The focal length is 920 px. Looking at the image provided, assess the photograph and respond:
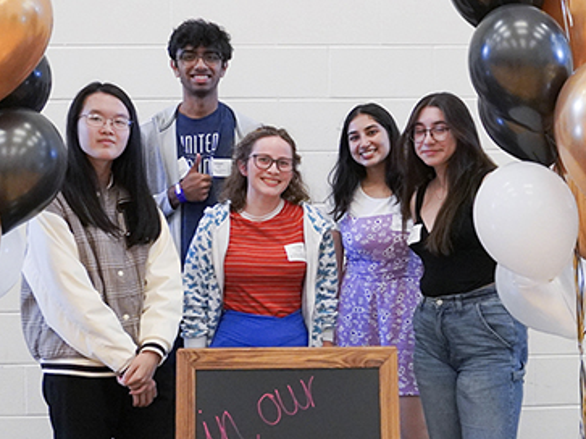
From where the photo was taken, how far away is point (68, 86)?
355 cm

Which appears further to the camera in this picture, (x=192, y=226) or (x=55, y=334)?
(x=192, y=226)

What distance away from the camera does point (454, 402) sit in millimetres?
2546

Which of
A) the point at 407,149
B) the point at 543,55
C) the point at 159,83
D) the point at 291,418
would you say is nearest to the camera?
the point at 543,55

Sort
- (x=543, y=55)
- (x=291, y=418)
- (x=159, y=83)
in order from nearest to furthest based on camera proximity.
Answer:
(x=543, y=55) → (x=291, y=418) → (x=159, y=83)

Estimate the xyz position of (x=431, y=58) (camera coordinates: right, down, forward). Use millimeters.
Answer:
(542, -623, 3556)

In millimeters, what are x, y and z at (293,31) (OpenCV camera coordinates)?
(3, -724, 3559)

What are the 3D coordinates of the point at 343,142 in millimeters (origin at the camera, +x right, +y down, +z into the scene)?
(168, -253, 3037)

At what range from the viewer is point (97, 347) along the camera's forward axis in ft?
7.97

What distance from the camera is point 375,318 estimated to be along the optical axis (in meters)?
2.90

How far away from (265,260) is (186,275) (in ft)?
0.81

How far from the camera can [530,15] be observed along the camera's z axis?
1802 mm

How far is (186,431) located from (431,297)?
2.69 feet

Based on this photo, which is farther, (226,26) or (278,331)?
(226,26)

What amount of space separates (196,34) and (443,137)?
0.96m

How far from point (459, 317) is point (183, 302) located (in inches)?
32.0

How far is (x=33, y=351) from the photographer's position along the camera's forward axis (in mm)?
2520

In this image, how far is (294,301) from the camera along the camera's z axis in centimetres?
279

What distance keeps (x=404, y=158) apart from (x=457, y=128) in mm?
210

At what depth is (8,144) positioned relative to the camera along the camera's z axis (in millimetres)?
1818

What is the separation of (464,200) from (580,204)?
0.66m

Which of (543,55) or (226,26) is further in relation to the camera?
(226,26)

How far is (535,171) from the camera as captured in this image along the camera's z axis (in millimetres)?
1884
